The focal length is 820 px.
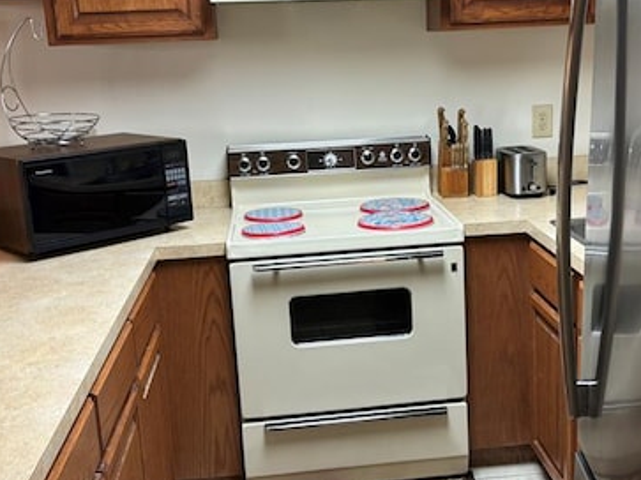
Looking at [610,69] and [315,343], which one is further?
[315,343]

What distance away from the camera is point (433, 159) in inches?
117

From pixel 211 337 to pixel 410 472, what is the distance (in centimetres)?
78

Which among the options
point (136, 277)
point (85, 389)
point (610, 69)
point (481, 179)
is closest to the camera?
point (610, 69)

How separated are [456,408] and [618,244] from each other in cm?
149

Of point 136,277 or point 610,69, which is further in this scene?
point 136,277

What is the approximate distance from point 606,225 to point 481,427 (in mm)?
1549

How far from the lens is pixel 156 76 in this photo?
9.48 ft

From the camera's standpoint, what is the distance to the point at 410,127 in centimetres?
297

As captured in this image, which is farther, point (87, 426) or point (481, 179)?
point (481, 179)

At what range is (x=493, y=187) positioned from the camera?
113 inches

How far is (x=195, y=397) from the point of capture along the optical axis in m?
2.50

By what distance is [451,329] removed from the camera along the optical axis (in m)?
2.48

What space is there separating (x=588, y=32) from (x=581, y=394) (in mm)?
1957

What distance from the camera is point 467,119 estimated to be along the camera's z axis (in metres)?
2.96

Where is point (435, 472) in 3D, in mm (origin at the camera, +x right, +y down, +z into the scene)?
(371, 748, 2631)

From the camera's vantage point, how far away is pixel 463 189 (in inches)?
113

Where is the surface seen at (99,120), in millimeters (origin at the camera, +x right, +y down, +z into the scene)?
(-762, -414, 2909)

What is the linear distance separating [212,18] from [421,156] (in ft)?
2.75

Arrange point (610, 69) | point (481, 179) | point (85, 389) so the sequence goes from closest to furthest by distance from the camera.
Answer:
point (610, 69) < point (85, 389) < point (481, 179)

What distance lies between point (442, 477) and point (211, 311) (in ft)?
3.03

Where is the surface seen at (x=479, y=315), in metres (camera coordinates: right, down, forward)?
(0.49, 0.23, 2.52)

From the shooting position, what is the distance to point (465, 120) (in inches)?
114
